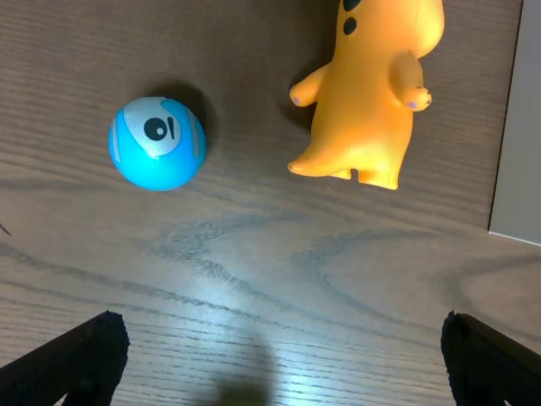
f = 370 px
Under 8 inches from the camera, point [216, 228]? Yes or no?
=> no
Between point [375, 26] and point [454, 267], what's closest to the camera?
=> point [375, 26]
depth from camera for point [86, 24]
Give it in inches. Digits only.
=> 10.2
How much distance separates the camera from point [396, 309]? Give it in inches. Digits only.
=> 11.1
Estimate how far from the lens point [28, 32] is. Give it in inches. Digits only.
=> 10.2
